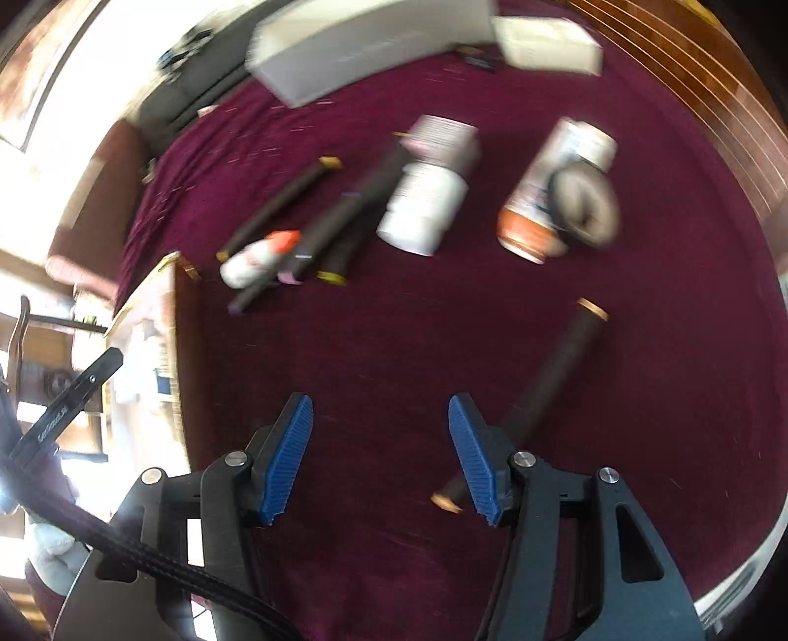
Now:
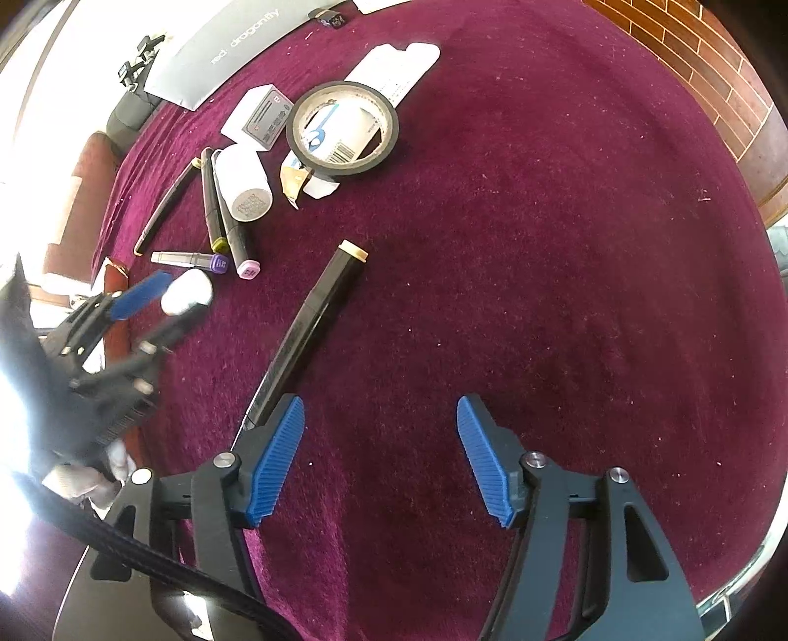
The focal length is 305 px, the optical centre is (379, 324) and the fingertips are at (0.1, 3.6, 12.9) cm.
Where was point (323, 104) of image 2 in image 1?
[576, 177]
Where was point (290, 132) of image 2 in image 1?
[554, 193]
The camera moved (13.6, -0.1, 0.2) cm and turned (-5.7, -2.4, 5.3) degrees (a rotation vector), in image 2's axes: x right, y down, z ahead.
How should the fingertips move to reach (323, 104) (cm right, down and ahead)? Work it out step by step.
In image 1: (576, 177)
Lens distortion: too large to triangulate
Depth by eye ≈ 11.9 cm
Right of the camera ≈ -2.8 cm
Down from the camera ≈ -10.8 cm
From the fingertips = (right, down, depth) - fingertips = (-2.8, -10.8, 11.9) - (0.1, 3.6, 12.9) = (-2.9, -14.4, -1.0) cm
Is that point where the fingertips would close? no
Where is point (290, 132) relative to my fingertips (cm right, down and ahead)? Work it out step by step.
In image 1: (554, 193)
Lens distortion: too large to triangulate
Depth by eye ≈ 11.9 cm
Right of the camera ≈ -4.2 cm
Down from the camera ≈ -9.1 cm
From the fingertips = (right, down, depth) - fingertips = (-4.2, -9.1, 11.9) - (0.1, 3.6, 12.9) = (-4.3, -12.7, -1.0) cm
Is that point where the fingertips would close? no
